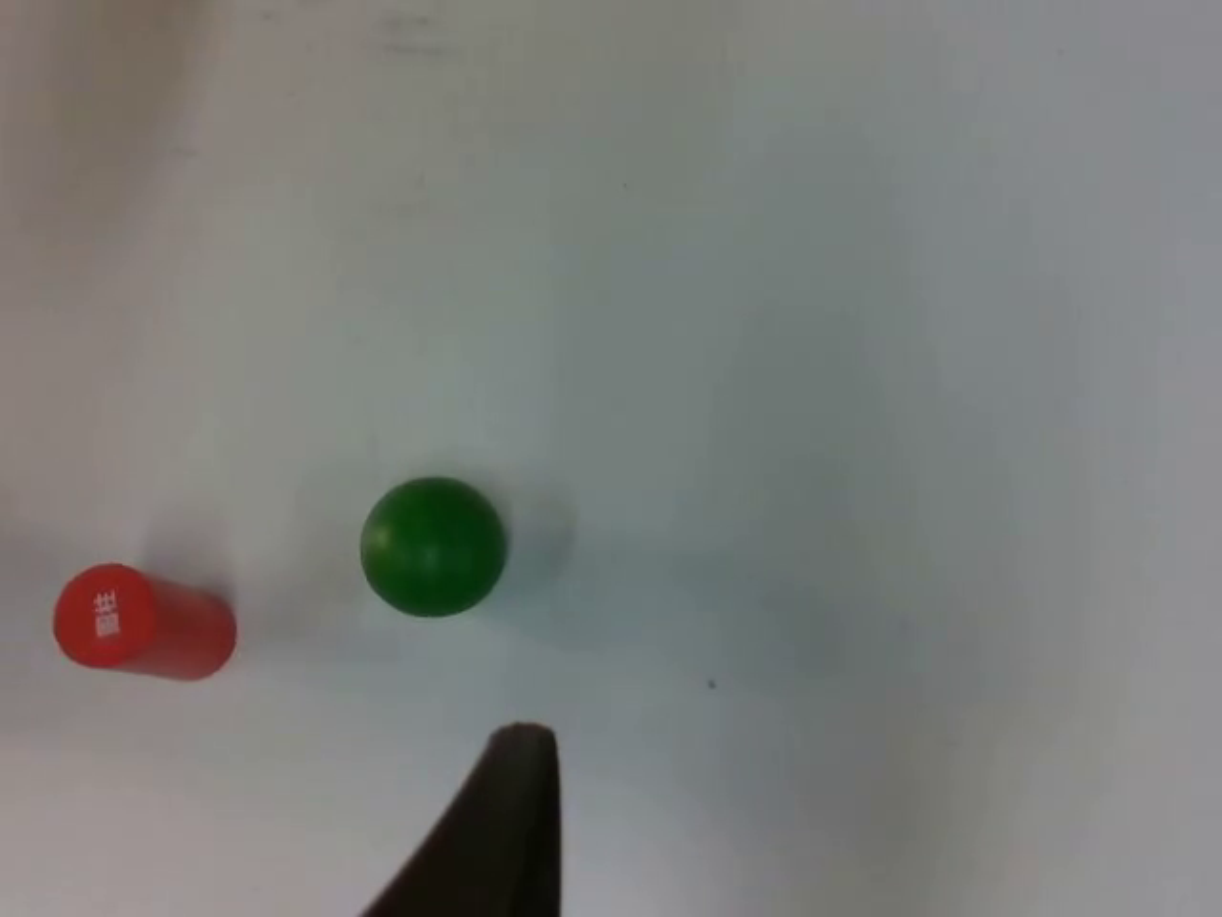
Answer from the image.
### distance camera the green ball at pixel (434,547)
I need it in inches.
about 13.5 inches

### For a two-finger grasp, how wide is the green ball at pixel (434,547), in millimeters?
about 44 millimeters

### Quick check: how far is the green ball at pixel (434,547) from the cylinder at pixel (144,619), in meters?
about 0.081 meters

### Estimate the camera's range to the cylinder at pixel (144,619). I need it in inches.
about 12.6 inches

